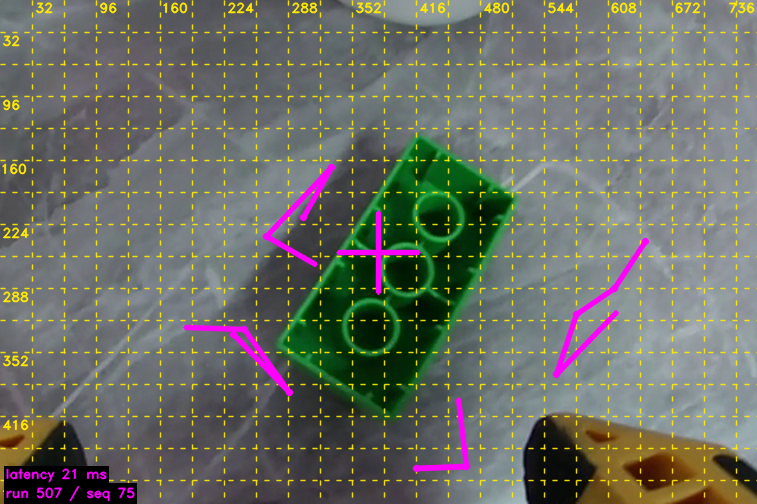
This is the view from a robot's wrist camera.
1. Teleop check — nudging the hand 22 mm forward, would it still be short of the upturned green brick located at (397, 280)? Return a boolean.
true
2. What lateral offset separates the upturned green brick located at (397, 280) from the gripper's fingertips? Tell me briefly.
19 mm right, approximately.
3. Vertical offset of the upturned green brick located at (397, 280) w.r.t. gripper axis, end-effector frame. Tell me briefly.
2 mm up in the tool frame.
